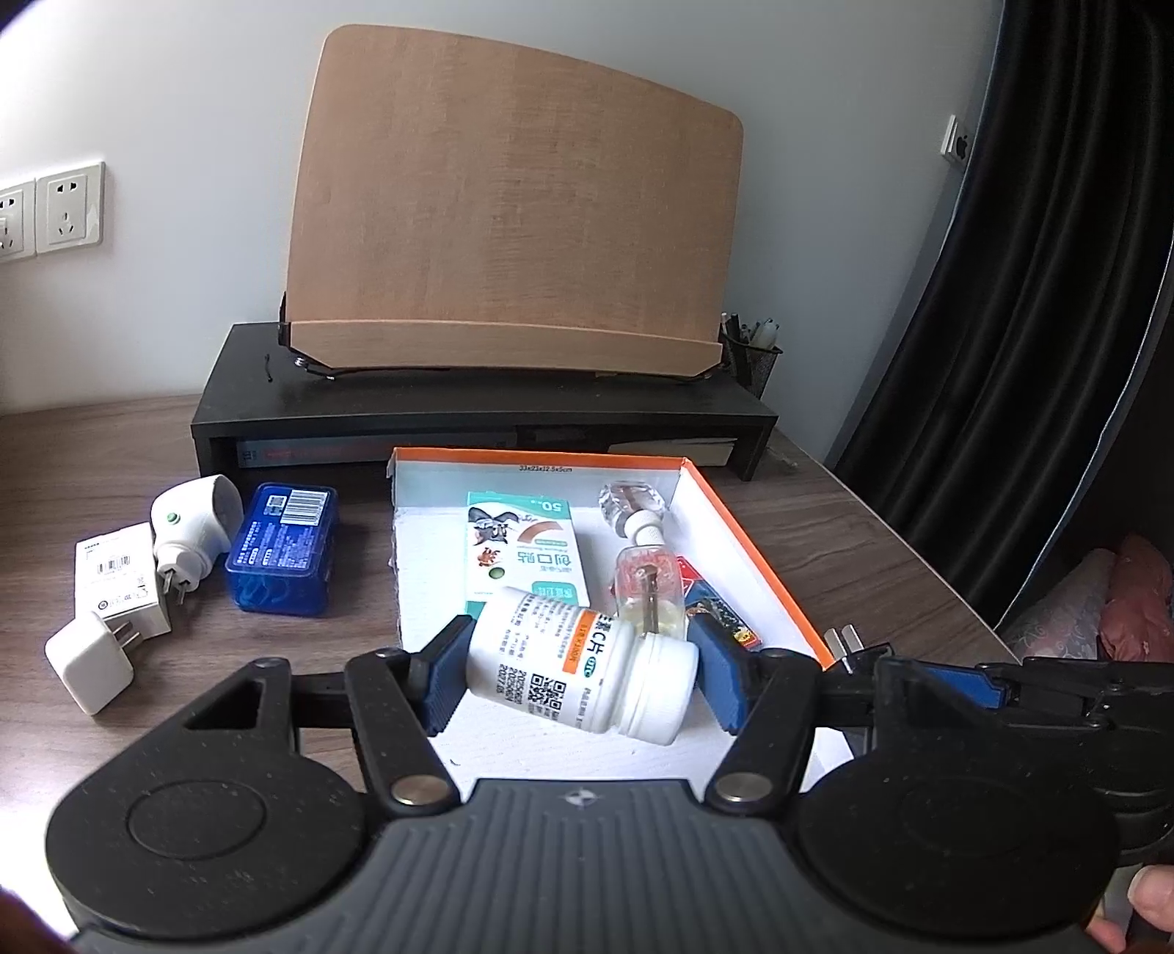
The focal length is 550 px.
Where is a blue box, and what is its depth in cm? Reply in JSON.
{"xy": [283, 548], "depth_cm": 28.4}
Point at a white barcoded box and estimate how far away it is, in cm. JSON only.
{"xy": [116, 584], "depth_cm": 22.8}
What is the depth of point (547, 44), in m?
0.394
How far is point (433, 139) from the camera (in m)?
0.337
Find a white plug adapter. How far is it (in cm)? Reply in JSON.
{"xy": [197, 518], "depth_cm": 26.7}
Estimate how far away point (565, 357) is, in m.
0.440
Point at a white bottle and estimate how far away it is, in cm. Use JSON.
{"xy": [577, 667], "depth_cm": 12.5}
